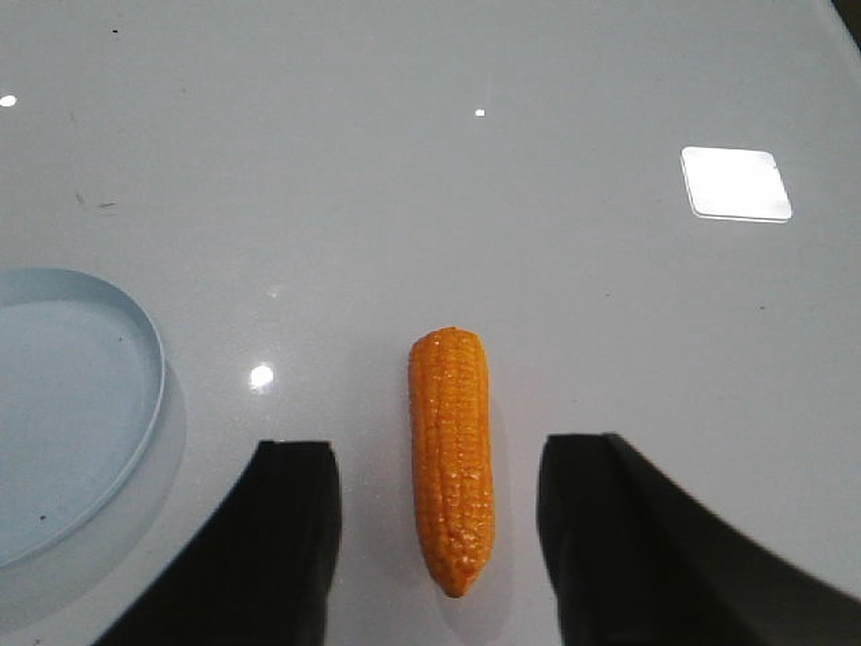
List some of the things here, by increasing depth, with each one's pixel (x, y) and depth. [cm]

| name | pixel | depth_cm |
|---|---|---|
| light blue plate | [82, 364] | 39.1 |
| white square | [740, 185] | 49.7 |

